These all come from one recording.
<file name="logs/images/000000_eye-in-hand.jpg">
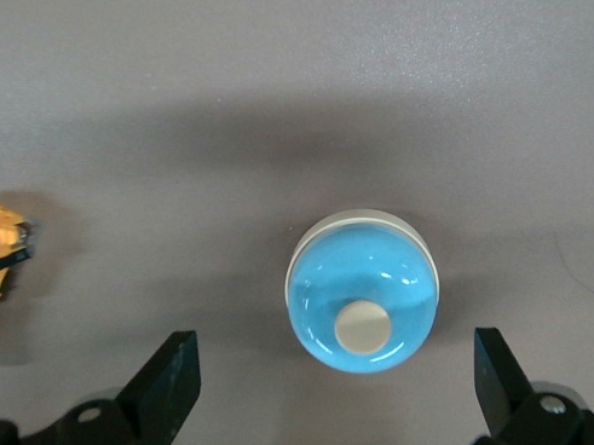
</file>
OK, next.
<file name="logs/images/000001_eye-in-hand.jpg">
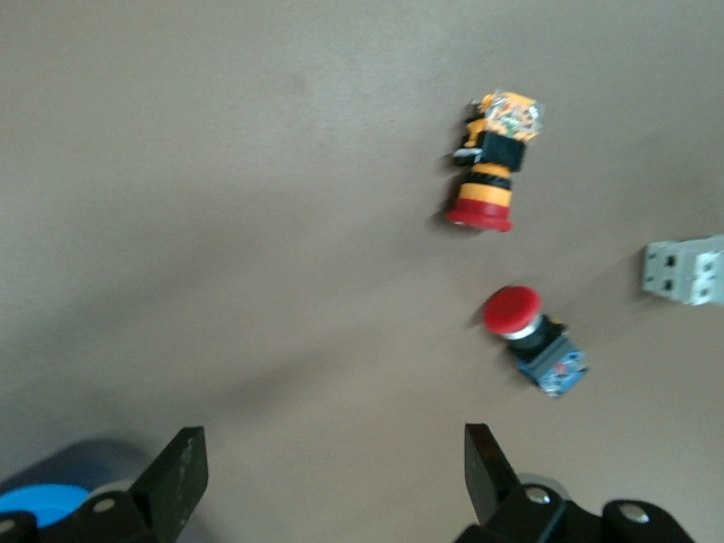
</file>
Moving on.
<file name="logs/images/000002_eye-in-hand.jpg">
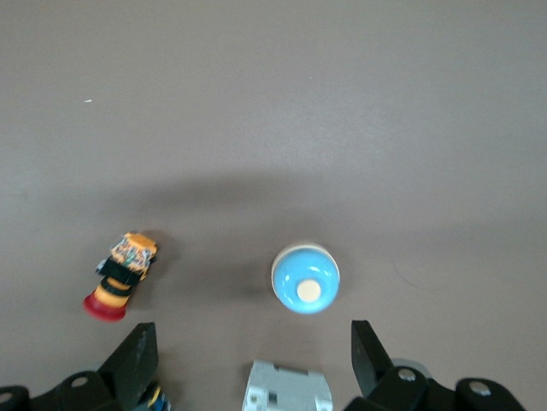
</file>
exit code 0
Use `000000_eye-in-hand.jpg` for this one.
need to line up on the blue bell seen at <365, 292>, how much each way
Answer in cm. Right: 1.1 centimeters, up: 1.4 centimeters
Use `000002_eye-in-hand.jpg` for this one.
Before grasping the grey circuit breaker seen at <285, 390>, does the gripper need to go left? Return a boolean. False
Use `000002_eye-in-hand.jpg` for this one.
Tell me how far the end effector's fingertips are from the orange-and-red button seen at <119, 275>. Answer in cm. 18.1 centimeters
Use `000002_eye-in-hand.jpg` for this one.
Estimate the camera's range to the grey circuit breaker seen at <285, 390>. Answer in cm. 29.8 centimeters
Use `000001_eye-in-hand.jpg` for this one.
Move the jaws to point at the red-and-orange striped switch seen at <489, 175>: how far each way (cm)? Right: 8.4 centimeters, up: 10.6 centimeters
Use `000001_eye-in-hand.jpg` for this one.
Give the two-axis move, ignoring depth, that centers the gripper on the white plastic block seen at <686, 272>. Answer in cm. Right: 22.9 centimeters, up: 4.5 centimeters
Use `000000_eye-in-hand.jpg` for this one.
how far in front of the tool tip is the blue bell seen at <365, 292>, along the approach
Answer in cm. 0.7 centimeters
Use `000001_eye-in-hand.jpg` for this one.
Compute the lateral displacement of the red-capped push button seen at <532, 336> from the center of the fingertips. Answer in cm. Right: 12.0 centimeters
